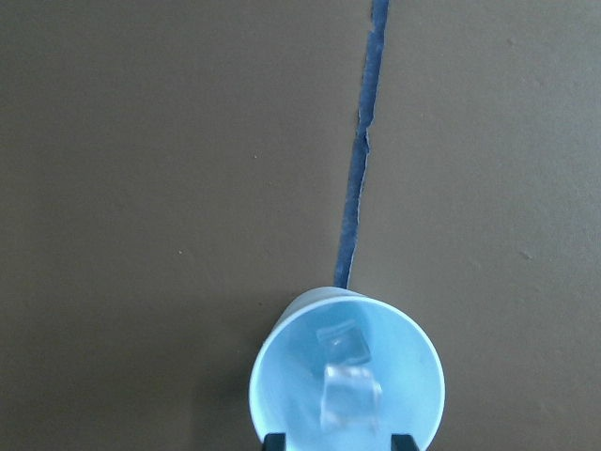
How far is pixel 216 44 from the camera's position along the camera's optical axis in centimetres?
24.7

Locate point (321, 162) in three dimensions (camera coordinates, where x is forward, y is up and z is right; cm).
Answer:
(25.2, 3.6, 1.2)

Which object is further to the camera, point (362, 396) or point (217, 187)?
point (217, 187)

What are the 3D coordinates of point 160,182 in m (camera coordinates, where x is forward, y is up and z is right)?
(0.249, 0.024, -0.081)

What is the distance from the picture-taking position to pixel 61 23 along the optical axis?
24.3 cm

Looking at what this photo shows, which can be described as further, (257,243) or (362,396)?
(257,243)

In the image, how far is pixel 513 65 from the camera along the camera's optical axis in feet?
0.834

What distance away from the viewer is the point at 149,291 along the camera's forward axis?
0.251m

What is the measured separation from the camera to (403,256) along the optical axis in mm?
256

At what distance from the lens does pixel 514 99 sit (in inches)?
10.04

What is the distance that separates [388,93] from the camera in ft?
0.826

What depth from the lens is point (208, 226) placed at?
0.251 m

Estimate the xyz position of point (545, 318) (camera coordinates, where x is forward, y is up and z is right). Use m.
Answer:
(0.260, -0.057, 0.146)

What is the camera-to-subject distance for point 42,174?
0.246 meters

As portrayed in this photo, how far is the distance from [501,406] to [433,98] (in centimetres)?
18.8

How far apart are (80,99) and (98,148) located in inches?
1.16

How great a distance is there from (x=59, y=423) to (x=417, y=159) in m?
0.259

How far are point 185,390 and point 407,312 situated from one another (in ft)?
0.452

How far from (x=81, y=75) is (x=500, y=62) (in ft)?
0.792

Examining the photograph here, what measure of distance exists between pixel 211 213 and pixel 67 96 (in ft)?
0.343

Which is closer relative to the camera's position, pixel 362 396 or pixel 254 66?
pixel 362 396
